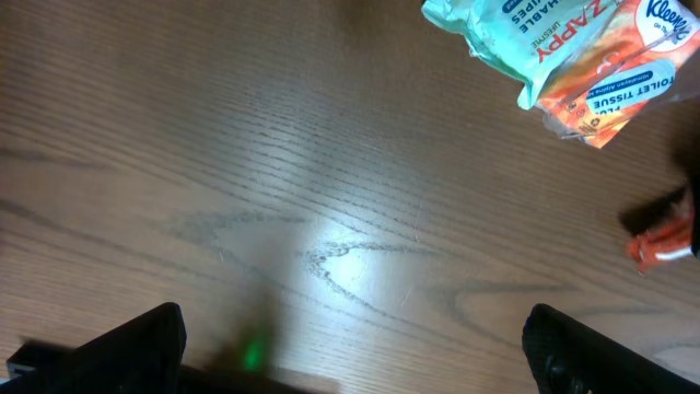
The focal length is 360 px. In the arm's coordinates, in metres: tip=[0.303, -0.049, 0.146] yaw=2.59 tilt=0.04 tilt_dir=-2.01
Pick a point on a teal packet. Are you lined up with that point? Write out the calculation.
Teal packet: pixel (526, 34)
Spot straight below the gripper: (354, 152)
Error right in the picture ≈ 0.084 m
Error up in the picture ≈ 0.073 m
Picture right, in the arm's axes = (cos(yaw), sin(yaw)) = (cos(2.59), sin(2.59)) = (-0.852, 0.524)
Picture up, in the arm's axes = (-sin(yaw), cos(yaw)) = (-0.524, -0.852)
Move = error right · picture right + error up · picture up = 0.084 · (-0.852, 0.524) + 0.073 · (-0.524, -0.852) = (-0.110, -0.018) m
Goal = tip + move = (0.303, -0.049) + (-0.110, -0.018) = (0.193, -0.067) m
Distance to move = √((-0.110)² + (-0.018)²) = 0.111 m
Lined up (within 0.02 m)? 0.111 ≥ 0.02, so no
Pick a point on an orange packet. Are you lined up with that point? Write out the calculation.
Orange packet: pixel (620, 74)
Spot straight below the gripper: (354, 152)
Error right in the picture ≈ 0.140 m
Error up in the picture ≈ 0.055 m
Picture right, in the arm's axes = (cos(yaw), sin(yaw)) = (cos(2.59), sin(2.59)) = (-0.852, 0.524)
Picture up, in the arm's axes = (-sin(yaw), cos(yaw)) = (-0.524, -0.852)
Move = error right · picture right + error up · picture up = 0.140 · (-0.852, 0.524) + 0.055 · (-0.524, -0.852) = (-0.148, 0.027) m
Goal = tip + move = (0.303, -0.049) + (-0.148, 0.027) = (0.155, -0.022) m
Distance to move = √((-0.148)² + 0.027²) = 0.150 m
Lined up (within 0.02 m)? 0.150 ≥ 0.02, so no
